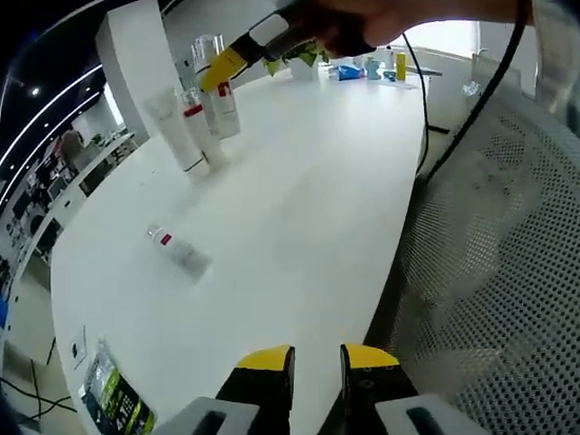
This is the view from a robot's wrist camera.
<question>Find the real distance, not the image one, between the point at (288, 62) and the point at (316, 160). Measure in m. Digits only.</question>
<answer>0.879</answer>
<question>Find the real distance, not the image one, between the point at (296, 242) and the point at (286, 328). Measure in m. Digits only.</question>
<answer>0.092</answer>
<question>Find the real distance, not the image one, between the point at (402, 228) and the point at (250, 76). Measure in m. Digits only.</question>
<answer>3.051</answer>
